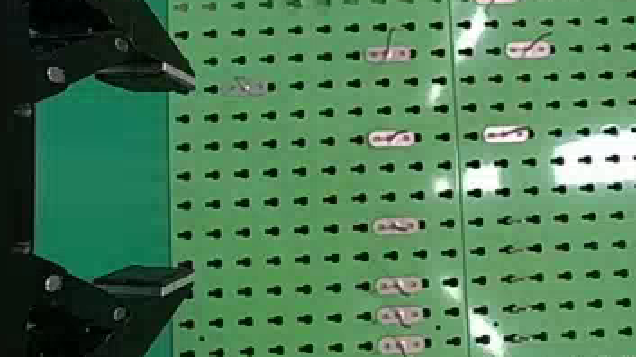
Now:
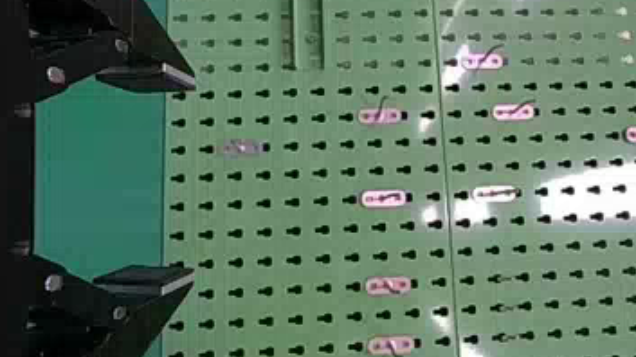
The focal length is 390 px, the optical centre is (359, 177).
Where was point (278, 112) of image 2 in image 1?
[283, 51]
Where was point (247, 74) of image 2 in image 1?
[251, 12]
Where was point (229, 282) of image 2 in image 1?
[237, 222]
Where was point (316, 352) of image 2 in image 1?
[323, 292]
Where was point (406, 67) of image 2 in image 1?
[415, 3]
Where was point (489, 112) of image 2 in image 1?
[502, 50]
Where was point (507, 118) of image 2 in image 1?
[521, 55]
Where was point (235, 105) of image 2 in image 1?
[239, 44]
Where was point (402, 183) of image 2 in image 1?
[411, 123]
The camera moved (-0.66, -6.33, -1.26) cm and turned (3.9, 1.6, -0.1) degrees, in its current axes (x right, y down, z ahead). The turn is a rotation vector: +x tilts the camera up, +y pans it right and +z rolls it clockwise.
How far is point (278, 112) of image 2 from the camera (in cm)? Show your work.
Match in image 1: (283, 51)
Lens distortion: small
With the camera's turn undone = (283, 51) rotated by (-3.9, -1.6, 0.1) degrees = (273, 79)
Parallax in y = 79 - 112 = -33 px
Pixels from centre = 79 - 177 = -98 px
Depth = (focal length * move down - pixels from centre * move ahead) / parallax = (390 * (-6.33) - (-98) * (-1.26)) / (-33) = (-2468.7 - 123.48) / (-33) = -2592.18 / (-33) = 78.6 cm
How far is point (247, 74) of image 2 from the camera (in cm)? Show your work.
Match in image 1: (251, 12)
Lens distortion: small
With the camera's turn undone = (251, 12) rotated by (-3.9, -1.6, 0.1) degrees = (242, 41)
Parallax in y = 41 - 74 = -33 px
Pixels from centre = 41 - 177 = -136 px
Depth = (focal length * move down - pixels from centre * move ahead) / parallax = (390 * (-6.33) - (-136) * (-1.26)) / (-33) = (-2468.7 - 171.36) / (-33) = -2640.06 / (-33) = 80.0 cm
